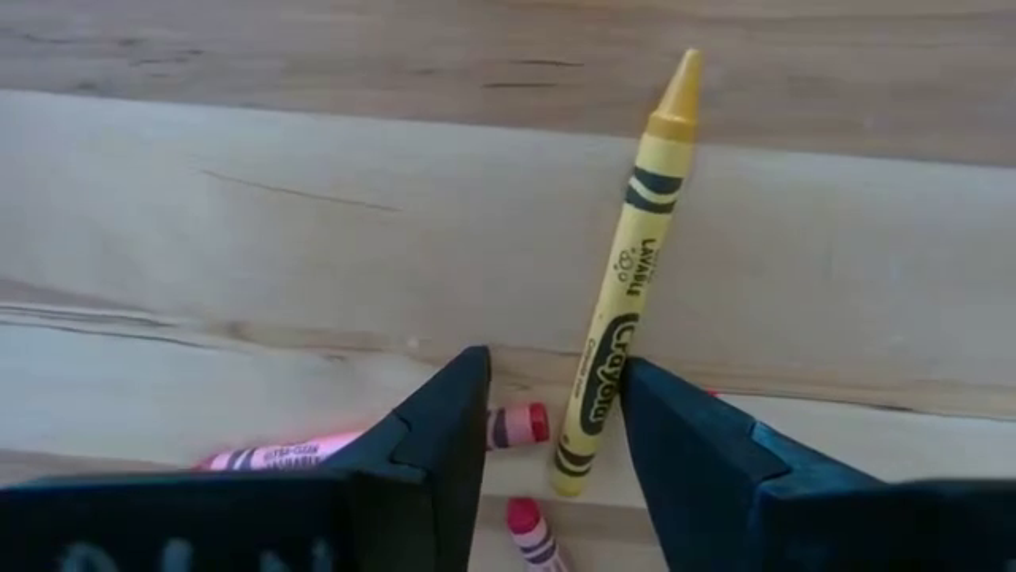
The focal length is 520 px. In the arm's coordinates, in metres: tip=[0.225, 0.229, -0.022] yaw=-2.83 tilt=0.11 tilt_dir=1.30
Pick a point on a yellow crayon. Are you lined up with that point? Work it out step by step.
Yellow crayon: at (626, 294)
Going straight down, the gripper lands at: (567, 374)
Gap right in the picture: about 0.008 m
Gap up in the picture: about 0.025 m
Picture right, in the arm's axes = (cos(yaw), sin(yaw)) = (cos(-2.83), sin(-2.83)) = (-0.952, -0.307)
Picture up, in the arm's axes = (-sin(yaw), cos(yaw)) = (0.307, -0.952)
Move = gap right * picture right + gap up * picture up = 0.008 * (-0.952, -0.307) + 0.025 * (0.307, -0.952) = (0.000, -0.026) m
New position = tip + move = (0.225, 0.229) + (0.000, -0.026) = (0.225, 0.203) m
Length of the move = sqrt(0.000^2 + (-0.026)^2) = 0.026 m
Lined up (within 0.02 m)? 0.026 >= 0.02, so no
